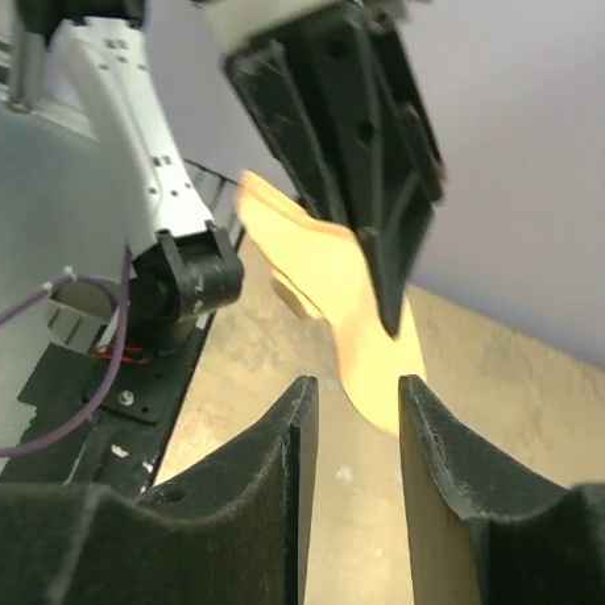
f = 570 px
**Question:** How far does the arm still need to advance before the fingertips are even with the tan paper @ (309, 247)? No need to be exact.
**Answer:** 6cm

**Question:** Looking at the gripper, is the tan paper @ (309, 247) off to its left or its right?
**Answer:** left

